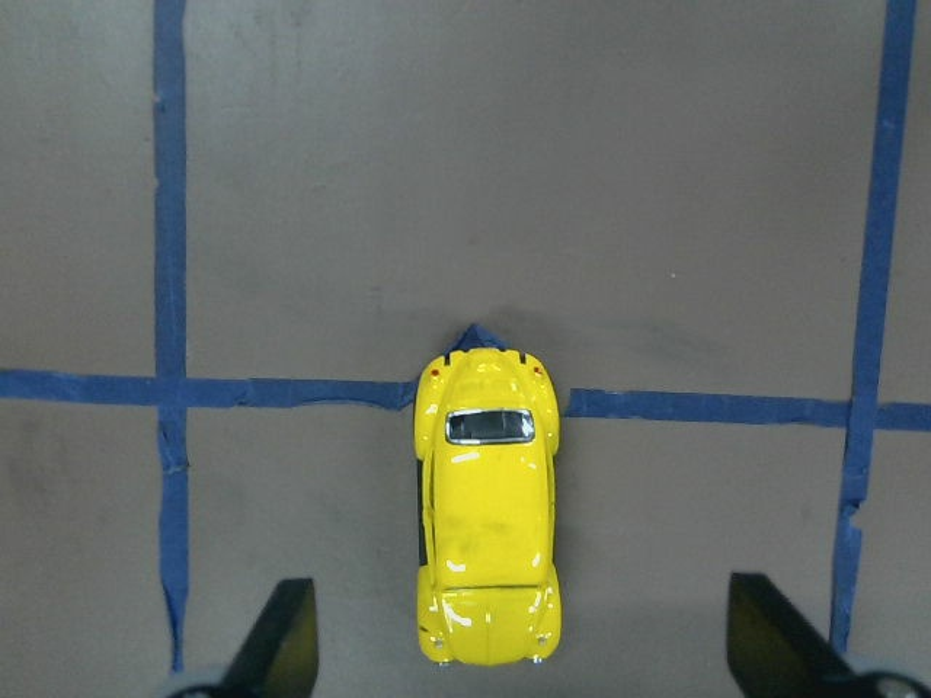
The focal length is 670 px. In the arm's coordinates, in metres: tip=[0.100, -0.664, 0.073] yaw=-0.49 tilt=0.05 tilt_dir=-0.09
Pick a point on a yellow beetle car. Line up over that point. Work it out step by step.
Yellow beetle car: at (486, 413)
Spot straight below the gripper: (503, 533)
Error right in the image ≈ -0.005 m
Error up in the image ≈ 0.036 m
Image right, in the arm's axes = (cos(yaw), sin(yaw)) = (cos(-0.49), sin(-0.49)) = (0.882, -0.471)
Image up, in the arm's axes = (-sin(yaw), cos(yaw)) = (0.471, 0.882)
Move = error right × image right + error up × image up = -0.005 × (0.882, -0.471) + 0.036 × (0.471, 0.882) = (0.013, 0.034) m
Target = tip + move = (0.100, -0.664) + (0.013, 0.034) = (0.113, -0.630) m
Distance to move = √(0.013² + 0.034²) = 0.036 m
Lined up before the move (within 0.02 m)? 0.036 ≥ 0.02, so no
